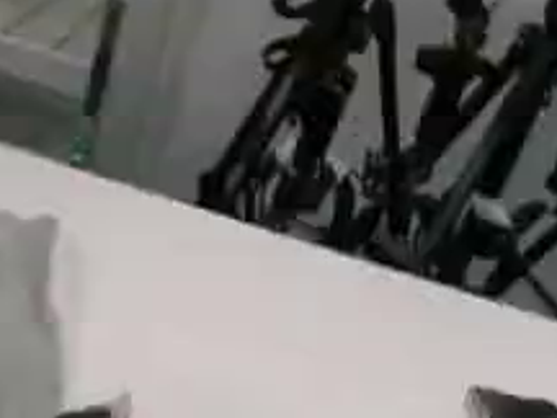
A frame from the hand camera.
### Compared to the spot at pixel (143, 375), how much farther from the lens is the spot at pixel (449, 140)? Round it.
~27 inches

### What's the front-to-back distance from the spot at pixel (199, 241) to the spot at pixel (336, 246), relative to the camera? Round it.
~23 inches

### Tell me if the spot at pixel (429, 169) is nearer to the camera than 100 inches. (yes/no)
yes

